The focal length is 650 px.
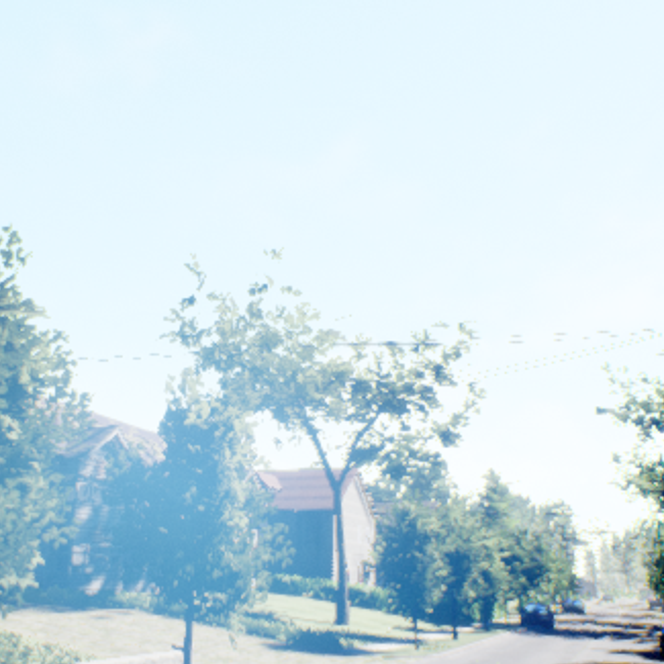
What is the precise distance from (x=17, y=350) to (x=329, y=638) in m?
20.7

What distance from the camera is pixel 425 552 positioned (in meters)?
28.0

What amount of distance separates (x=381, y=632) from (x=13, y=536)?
30.4m

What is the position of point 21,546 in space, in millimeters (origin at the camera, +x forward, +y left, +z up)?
(7896, 4143, -2881)

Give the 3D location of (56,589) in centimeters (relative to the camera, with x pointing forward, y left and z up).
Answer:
(2874, 1336, -1257)

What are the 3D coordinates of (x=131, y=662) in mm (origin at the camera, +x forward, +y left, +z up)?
(14322, 4791, -7997)

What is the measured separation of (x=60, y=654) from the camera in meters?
17.2

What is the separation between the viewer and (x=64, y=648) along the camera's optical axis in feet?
59.5

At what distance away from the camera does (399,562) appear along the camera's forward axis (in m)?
28.7

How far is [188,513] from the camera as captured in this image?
13.1 meters

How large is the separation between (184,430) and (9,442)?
553 centimetres

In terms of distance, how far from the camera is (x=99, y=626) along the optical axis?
2234 centimetres

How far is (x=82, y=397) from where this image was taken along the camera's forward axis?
9250 mm

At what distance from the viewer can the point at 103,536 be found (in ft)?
105

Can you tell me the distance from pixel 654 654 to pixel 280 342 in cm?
2380

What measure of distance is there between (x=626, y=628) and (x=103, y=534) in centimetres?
4318

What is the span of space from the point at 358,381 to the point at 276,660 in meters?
20.6

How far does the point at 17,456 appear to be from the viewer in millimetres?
8436
